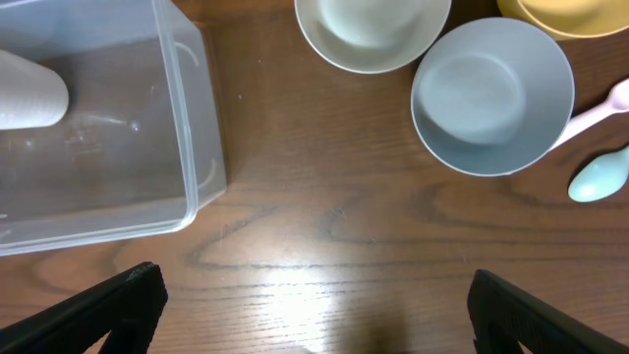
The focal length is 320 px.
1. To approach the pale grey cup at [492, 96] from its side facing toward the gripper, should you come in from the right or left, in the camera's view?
left
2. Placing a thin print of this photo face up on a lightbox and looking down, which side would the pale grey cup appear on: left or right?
right
